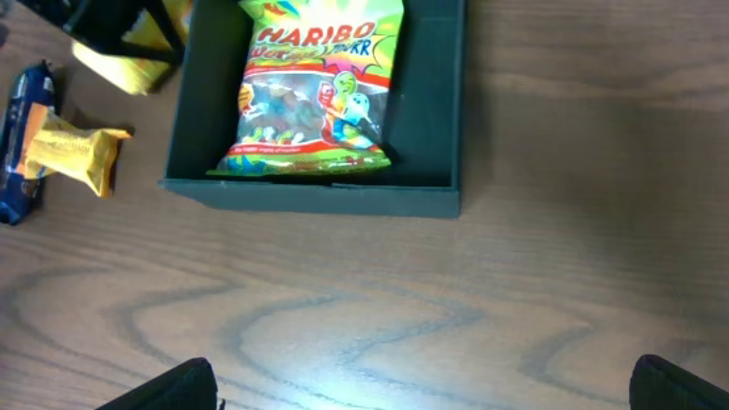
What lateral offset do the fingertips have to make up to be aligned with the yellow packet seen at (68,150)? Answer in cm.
28.6 left

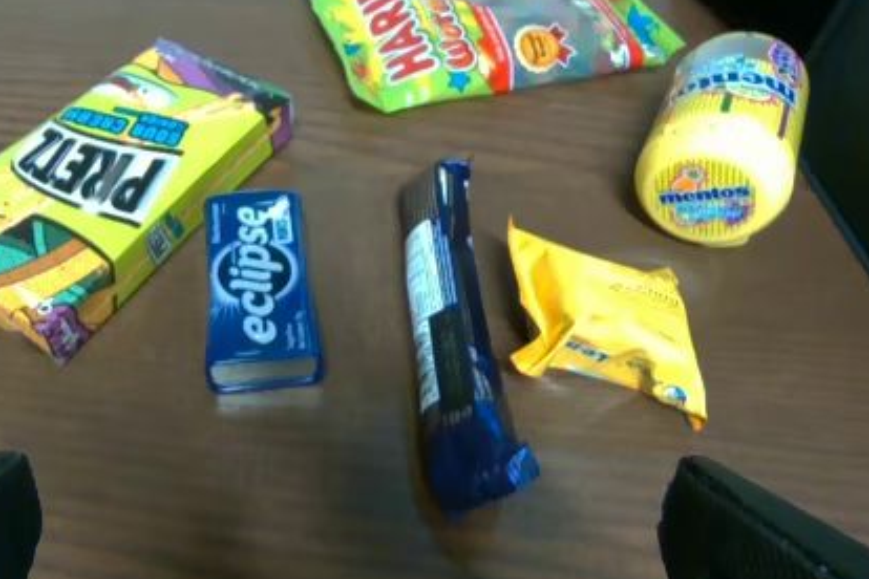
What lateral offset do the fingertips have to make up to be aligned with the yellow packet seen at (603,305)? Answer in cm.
8.6 right

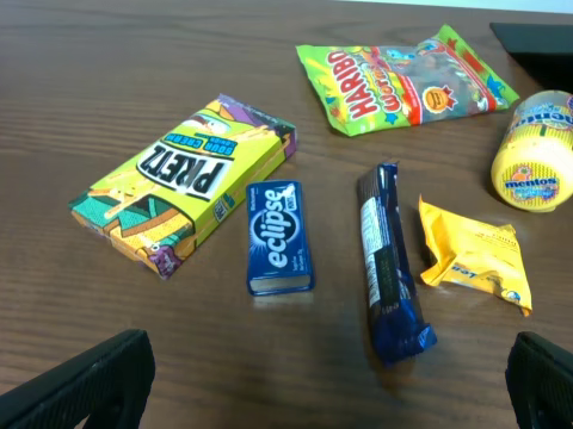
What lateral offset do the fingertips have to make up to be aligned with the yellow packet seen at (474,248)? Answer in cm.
8.5 right

